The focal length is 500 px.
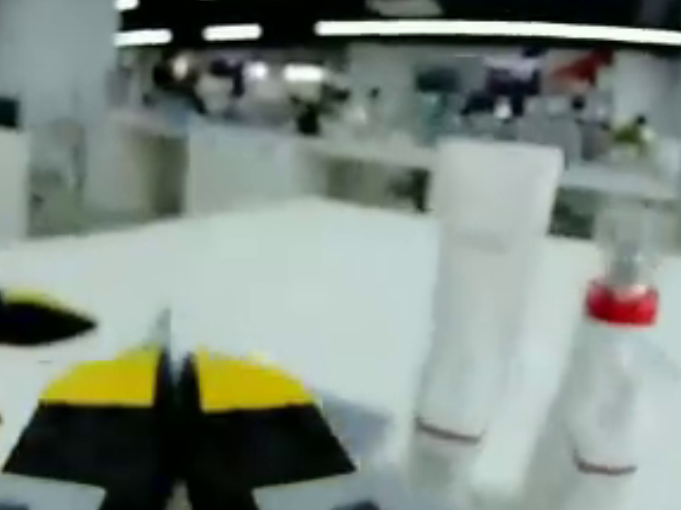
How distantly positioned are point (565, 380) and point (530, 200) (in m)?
0.090

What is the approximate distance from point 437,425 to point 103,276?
43.8cm

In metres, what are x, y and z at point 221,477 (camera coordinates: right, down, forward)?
(-0.015, 0.035, 0.071)

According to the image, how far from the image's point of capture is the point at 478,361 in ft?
0.615

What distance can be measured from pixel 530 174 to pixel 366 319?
30.8 cm

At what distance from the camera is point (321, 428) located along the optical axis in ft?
0.284

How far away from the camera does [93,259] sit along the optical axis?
55.4 centimetres

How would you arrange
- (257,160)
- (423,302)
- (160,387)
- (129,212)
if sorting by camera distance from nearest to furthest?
(160,387) < (423,302) < (257,160) < (129,212)

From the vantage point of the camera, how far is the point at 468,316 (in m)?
0.242

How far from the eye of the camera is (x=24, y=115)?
10.311ft

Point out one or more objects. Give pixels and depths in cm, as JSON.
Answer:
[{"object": "tube", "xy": [475, 288], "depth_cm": 23.9}]

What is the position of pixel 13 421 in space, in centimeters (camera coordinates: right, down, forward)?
(-18.6, 11.5, 25.2)

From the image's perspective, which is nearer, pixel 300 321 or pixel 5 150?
pixel 300 321

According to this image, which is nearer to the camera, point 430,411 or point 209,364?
point 209,364

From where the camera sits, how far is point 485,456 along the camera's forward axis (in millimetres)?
304

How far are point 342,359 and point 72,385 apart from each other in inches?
13.53

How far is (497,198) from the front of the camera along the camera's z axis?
9.09 inches

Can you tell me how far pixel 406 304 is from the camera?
55.8 centimetres
